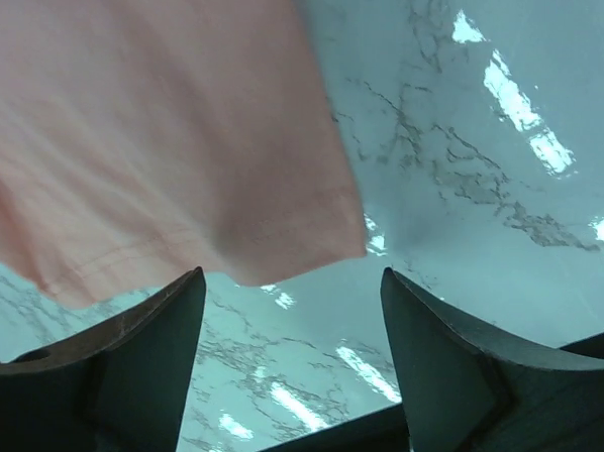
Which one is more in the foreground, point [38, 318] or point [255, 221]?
point [255, 221]
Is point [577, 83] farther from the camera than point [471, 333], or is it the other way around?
point [577, 83]
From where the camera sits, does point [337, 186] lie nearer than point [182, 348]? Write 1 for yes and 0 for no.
0
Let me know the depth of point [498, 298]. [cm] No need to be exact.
16 centimeters
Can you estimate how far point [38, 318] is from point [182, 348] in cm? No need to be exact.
17 centimeters
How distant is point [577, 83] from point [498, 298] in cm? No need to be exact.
8 centimeters
